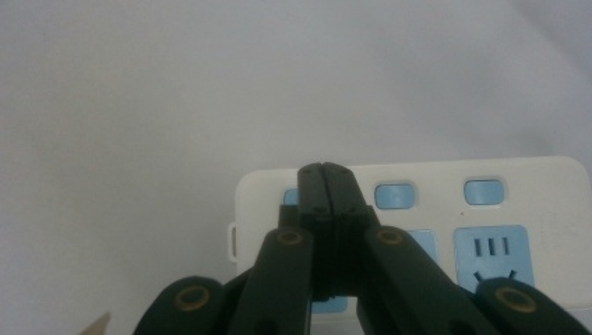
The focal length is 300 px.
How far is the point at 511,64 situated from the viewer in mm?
180

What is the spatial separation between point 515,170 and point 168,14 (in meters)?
0.21

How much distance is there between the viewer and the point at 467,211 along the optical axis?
13.9 centimetres

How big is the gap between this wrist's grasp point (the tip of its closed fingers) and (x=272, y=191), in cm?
3.6

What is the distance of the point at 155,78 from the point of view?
0.18m

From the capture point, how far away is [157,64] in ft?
0.60

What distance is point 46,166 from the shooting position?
0.17 m

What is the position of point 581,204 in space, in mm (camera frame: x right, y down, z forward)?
(132, 17, 139)

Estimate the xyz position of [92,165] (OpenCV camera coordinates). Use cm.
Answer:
(-11.7, -0.1, 17.4)

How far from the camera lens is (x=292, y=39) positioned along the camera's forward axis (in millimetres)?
183

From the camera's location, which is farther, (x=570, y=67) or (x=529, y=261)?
(x=570, y=67)

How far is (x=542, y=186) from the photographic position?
0.461ft

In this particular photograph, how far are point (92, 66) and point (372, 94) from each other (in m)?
0.17

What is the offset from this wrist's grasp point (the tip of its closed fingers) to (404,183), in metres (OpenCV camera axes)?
(0.042, 0.001, 0.030)

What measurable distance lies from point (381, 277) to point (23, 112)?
0.22 m

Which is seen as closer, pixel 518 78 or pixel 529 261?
pixel 529 261

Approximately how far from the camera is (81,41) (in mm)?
184

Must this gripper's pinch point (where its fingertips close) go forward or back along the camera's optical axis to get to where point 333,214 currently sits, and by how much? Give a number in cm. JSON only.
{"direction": "back", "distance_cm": 3.1}

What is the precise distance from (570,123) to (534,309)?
17.8 cm

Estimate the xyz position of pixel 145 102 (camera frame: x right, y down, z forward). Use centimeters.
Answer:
(-8.8, -3.8, 17.9)

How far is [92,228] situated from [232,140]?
93 mm

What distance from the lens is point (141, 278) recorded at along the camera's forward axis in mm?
166

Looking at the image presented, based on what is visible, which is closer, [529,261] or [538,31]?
[529,261]

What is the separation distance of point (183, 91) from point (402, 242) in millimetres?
155

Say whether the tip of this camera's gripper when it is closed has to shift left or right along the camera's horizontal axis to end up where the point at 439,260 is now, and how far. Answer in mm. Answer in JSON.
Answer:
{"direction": "right", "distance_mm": 56}
